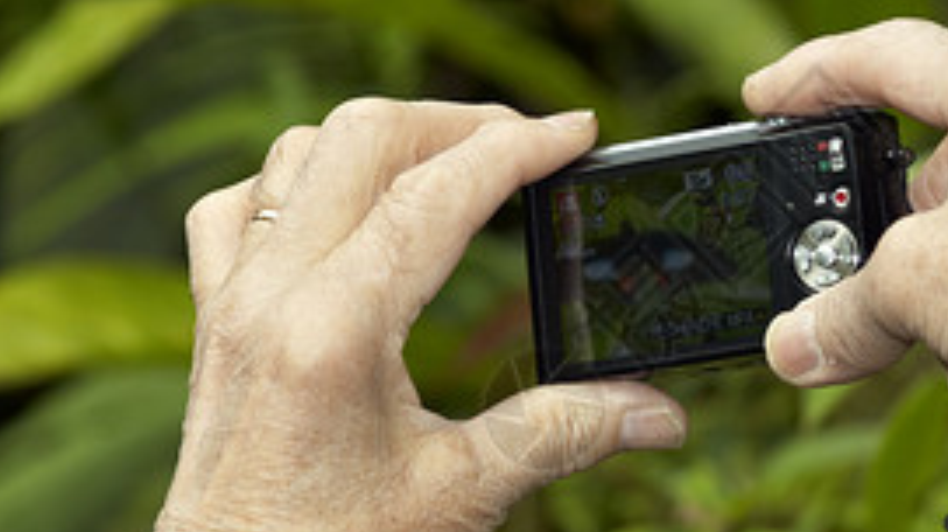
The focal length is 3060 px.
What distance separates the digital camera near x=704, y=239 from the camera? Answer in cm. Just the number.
77.0
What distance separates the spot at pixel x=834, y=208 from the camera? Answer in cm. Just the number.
75.0
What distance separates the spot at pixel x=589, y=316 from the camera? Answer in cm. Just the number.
78.1
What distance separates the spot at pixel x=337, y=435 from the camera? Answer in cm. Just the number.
74.8
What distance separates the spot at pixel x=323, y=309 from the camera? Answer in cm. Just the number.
74.2
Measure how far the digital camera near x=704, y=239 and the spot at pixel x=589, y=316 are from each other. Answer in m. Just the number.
0.037
